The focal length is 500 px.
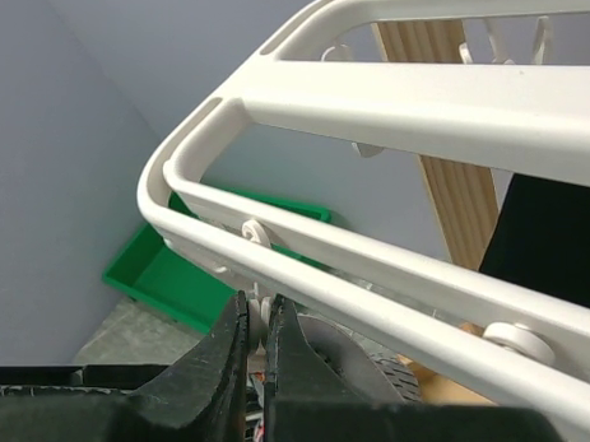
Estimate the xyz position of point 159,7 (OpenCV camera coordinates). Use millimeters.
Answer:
(-168, -265, 626)

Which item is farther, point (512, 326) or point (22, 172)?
point (22, 172)

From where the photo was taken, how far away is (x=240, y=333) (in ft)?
0.364

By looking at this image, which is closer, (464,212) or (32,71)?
(464,212)

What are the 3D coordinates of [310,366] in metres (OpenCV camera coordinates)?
(0.003, 0.027, 0.091)

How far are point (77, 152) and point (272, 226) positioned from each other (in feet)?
2.538

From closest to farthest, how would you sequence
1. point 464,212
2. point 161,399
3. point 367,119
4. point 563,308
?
point 161,399
point 563,308
point 367,119
point 464,212

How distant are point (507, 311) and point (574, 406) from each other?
0.023 meters

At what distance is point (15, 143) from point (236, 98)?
2.283 feet

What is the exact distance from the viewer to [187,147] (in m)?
0.198

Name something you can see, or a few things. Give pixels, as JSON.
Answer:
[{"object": "single hanger", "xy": [435, 102]}]

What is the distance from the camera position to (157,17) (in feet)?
2.112

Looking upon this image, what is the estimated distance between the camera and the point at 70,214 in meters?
0.840

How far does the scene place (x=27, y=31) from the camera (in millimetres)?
746

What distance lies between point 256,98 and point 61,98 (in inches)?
28.46

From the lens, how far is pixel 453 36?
29.5 cm

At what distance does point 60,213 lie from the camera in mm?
827

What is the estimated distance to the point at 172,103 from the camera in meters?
0.803
